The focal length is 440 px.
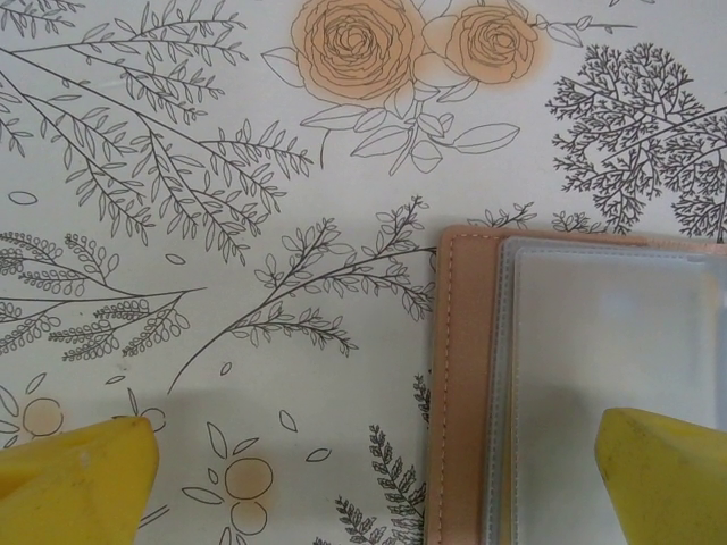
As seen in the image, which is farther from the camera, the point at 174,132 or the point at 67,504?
the point at 174,132

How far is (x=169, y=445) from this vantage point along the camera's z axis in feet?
0.389

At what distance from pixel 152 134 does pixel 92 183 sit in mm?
22

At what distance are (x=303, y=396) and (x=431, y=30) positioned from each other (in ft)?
0.378

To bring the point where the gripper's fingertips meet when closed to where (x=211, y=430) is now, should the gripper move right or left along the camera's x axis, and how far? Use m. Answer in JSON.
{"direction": "left", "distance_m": 0.044}

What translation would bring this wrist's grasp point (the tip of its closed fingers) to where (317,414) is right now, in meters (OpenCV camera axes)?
(-0.015, 0.004, 0.027)

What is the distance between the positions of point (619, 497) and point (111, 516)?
97mm

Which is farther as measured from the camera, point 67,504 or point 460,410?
point 460,410

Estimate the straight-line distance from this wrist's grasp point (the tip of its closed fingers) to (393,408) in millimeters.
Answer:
28

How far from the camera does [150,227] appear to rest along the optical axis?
125mm

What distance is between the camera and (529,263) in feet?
0.416

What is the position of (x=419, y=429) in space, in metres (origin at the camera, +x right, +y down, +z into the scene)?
(0.014, 0.043, 0.121)

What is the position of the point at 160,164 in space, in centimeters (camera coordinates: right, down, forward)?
(-6.0, -3.2, 12.7)

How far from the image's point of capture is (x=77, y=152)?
0.127 meters

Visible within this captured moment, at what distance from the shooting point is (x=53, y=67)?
0.425 ft

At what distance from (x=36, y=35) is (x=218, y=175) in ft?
0.229

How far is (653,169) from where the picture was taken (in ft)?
0.431

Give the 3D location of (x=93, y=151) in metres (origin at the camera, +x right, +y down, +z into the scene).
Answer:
(-0.079, -0.035, 0.127)

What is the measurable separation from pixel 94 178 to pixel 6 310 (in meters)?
0.044

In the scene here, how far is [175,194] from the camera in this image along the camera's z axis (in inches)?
4.98

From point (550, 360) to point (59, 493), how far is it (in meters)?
0.114

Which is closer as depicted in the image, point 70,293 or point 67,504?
point 67,504

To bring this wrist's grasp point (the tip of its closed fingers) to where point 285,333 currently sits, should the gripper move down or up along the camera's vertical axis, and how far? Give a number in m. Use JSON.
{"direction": "up", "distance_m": 0.018}

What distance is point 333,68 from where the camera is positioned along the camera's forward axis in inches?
5.20

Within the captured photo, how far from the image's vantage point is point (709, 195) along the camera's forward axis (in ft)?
0.430
